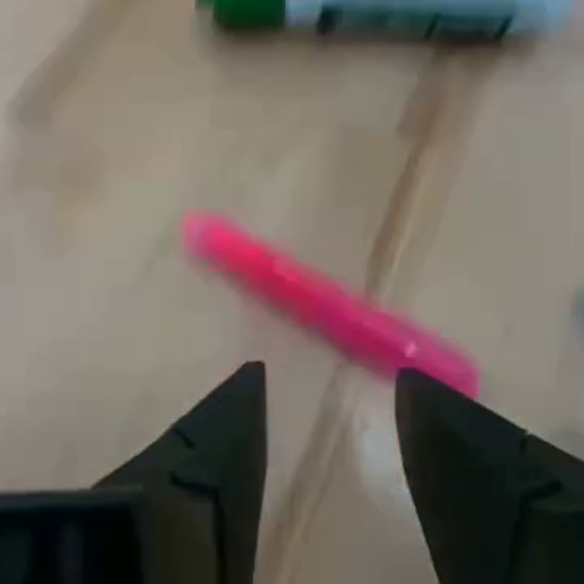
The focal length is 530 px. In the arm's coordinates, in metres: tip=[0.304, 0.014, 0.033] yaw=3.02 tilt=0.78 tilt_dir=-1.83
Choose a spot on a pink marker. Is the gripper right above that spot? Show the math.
Pink marker: pixel (325, 309)
Going straight down, the gripper lands at: (314, 416)
Offset right in the image ~ 0.001 m
Offset up in the image ~ 0.026 m
Image right, in the arm's axes = (cos(yaw), sin(yaw)) = (cos(3.02), sin(3.02)) = (-0.993, 0.121)
Image up, in the arm's axes = (-sin(yaw), cos(yaw)) = (-0.121, -0.993)
Move = offset right * image right + offset up * image up = 0.001 * (-0.993, 0.121) + 0.026 * (-0.121, -0.993) = (-0.004, -0.026) m
Goal = tip + move = (0.304, 0.014) + (-0.004, -0.026) = (0.300, -0.012) m
Length of the move = sqrt((-0.004)**2 + (-0.026)**2) = 0.026 m
Lined up (within 0.02 m)? 0.026 >= 0.02, so no
